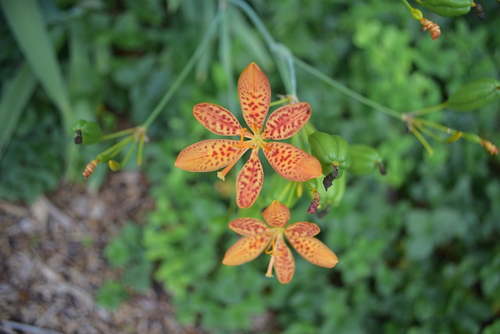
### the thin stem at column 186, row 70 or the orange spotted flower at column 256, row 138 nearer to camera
the orange spotted flower

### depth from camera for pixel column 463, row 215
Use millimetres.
approx. 367 mm

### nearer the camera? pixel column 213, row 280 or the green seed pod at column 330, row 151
the green seed pod at column 330, row 151

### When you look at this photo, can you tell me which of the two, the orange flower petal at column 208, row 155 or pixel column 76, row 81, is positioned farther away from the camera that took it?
pixel column 76, row 81

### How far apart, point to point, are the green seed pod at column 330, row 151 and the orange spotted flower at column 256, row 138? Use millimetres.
approx. 31 mm

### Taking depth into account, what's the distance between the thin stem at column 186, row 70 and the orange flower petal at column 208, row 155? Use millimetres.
approx. 67 mm

